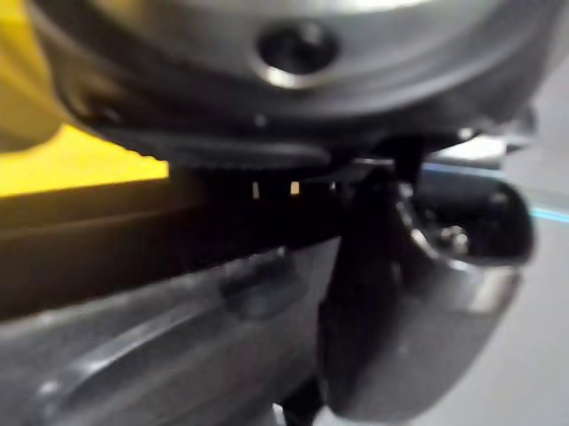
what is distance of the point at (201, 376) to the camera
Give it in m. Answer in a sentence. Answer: Measured from the camera, the point at (201, 376) is 0.080 m away.
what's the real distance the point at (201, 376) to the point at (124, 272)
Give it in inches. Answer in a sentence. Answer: distance from the point at (201, 376) to the point at (124, 272) is roughly 1.6 in
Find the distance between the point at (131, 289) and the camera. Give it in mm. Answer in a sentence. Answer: The estimated depth of the point at (131, 289) from the camera is 62 mm.
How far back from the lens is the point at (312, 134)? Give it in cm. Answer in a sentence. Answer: The point at (312, 134) appears at a camera distance of 4.9 cm.
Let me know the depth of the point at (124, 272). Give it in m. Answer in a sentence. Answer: Seen from the camera, the point at (124, 272) lies at a depth of 0.062 m.
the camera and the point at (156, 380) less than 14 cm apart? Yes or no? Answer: Yes.
